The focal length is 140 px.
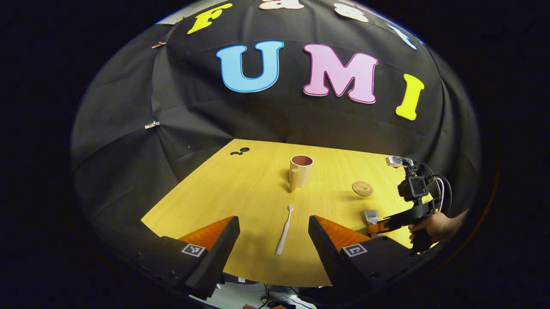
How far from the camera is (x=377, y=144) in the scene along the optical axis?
0.623 meters

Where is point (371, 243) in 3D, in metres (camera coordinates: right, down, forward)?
(0.072, 0.072, 0.062)

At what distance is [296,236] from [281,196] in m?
0.161

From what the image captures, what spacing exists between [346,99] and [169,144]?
974 millimetres

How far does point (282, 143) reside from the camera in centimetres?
80.7

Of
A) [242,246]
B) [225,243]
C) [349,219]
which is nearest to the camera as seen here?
[225,243]

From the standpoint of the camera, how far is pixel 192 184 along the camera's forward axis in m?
0.451

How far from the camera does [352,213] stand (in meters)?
0.332

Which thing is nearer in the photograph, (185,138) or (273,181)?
(273,181)

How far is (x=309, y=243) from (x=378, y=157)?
0.693 meters

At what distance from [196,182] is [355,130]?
0.779 m

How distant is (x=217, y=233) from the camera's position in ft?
0.329

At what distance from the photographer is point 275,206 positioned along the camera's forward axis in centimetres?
38.4

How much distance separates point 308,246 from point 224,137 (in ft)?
2.532

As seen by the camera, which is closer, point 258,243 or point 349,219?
point 258,243

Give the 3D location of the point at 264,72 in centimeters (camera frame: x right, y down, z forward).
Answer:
(-4.1, -42.4, 49.0)

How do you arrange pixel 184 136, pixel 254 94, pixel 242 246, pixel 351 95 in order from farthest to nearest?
pixel 184 136
pixel 254 94
pixel 351 95
pixel 242 246

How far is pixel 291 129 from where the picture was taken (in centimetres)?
69.9

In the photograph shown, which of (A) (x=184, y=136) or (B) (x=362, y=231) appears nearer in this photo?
(B) (x=362, y=231)

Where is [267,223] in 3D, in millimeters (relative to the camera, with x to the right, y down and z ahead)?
(-18, 197, 325)

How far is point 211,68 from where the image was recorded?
49.0 cm

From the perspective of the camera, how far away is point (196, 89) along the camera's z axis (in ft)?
1.873

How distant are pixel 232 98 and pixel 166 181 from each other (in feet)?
2.243
